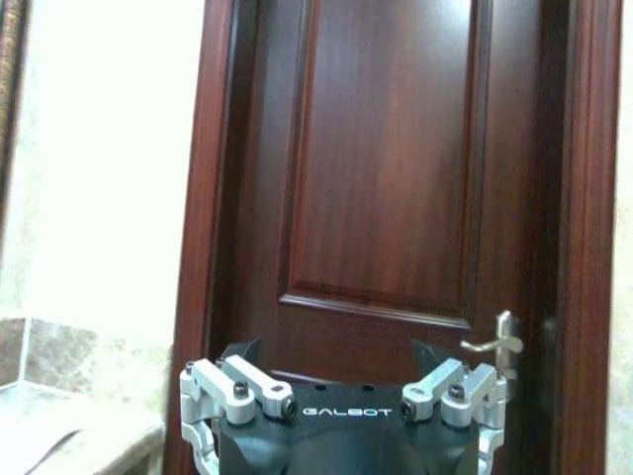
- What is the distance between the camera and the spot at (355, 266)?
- 753 mm.
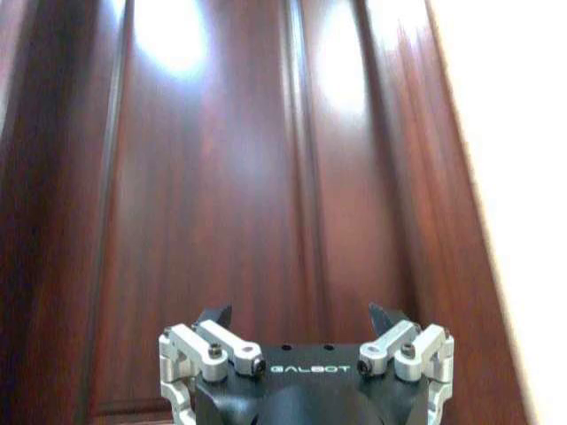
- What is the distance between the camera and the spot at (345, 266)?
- 420 mm.
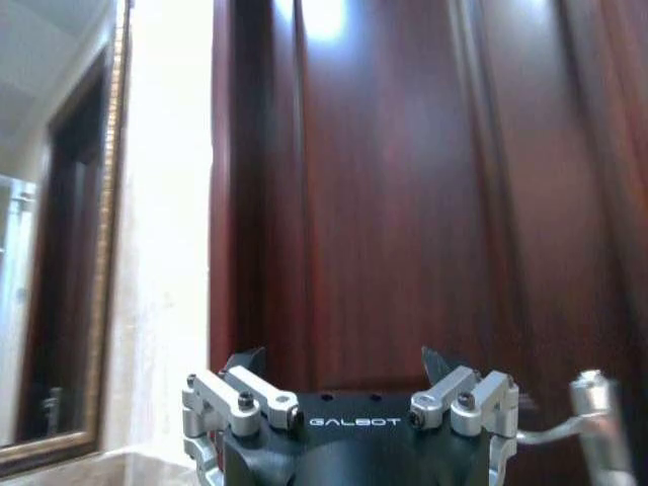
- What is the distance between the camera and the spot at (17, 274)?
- 1561 mm.
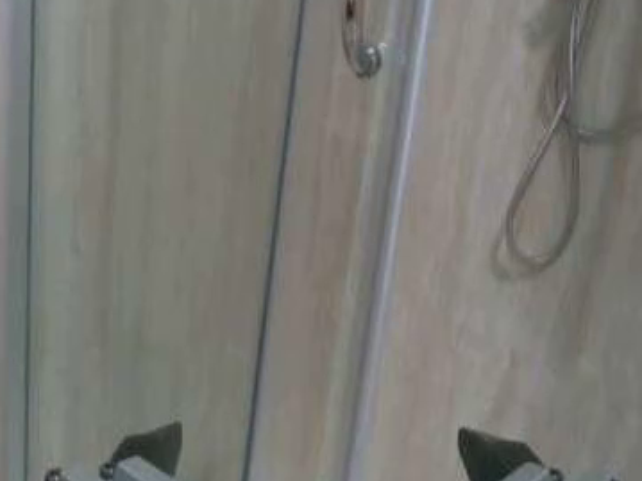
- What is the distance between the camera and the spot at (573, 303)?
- 1125 mm.
